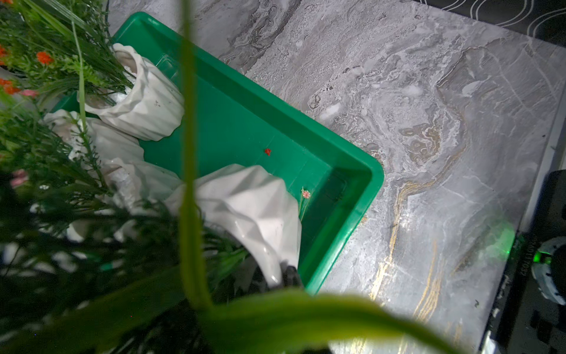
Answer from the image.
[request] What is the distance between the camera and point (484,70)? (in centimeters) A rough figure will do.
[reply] Close to 26 centimeters.
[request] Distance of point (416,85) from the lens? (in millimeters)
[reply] 263 millimeters from the camera.
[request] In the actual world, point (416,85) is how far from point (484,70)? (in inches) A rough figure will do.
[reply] I'd say 3 inches.
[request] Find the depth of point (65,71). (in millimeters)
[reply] It's 178 millimeters away.
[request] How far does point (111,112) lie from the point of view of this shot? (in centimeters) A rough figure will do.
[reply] About 22 centimeters from the camera.
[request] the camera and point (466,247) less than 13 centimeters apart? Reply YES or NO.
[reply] NO
